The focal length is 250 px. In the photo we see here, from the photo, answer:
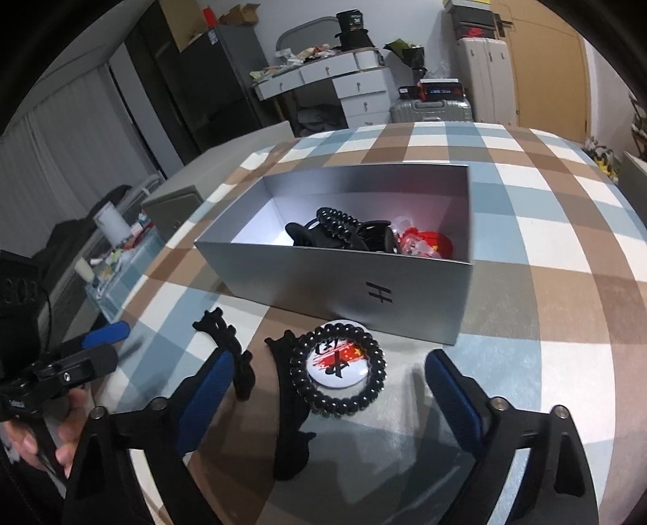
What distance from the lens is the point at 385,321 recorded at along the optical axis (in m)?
0.135

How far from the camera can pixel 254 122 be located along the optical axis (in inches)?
64.14

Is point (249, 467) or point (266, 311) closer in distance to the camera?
point (249, 467)

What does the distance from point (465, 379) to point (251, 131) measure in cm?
218.8

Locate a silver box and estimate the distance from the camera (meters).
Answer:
[421,297], 0.106 meters

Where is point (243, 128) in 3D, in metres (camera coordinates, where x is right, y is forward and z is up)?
(-0.724, 1.705, 1.272)

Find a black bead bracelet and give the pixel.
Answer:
(339, 397)

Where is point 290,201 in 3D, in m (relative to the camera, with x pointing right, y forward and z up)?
(-0.038, 0.227, 0.075)

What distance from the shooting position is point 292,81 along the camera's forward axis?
1.303 meters

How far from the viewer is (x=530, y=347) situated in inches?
4.16

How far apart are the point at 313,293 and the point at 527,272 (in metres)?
0.151

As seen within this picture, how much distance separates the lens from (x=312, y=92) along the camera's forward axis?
1.673 metres

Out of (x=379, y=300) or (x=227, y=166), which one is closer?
(x=379, y=300)

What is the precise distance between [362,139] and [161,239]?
77.2 cm

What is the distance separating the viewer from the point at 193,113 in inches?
66.97

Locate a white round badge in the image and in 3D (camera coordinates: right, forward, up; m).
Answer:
(338,361), at (0.004, 0.134, -0.045)

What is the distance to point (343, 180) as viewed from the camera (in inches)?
7.34

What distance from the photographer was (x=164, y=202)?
1.693 feet

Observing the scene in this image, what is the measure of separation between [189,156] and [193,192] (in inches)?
97.19

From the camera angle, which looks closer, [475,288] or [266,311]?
[475,288]
